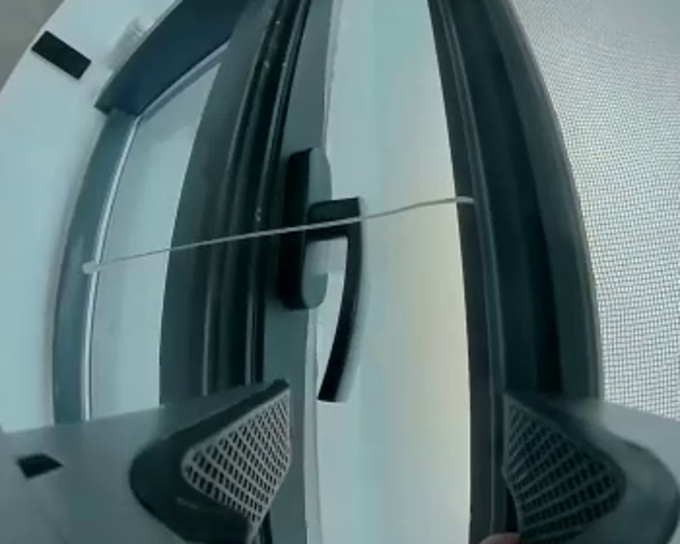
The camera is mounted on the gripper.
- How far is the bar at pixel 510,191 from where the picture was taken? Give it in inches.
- Roughly 3.4 in.
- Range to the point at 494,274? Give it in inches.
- Its depth is about 3.4 in.
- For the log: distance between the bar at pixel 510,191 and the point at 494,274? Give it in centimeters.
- Straight line: 2.9 cm.
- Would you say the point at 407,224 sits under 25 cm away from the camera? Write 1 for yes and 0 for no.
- 1
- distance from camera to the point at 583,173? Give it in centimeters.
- I'd say 13.6 cm.
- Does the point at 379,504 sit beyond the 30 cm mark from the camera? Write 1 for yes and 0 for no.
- 0
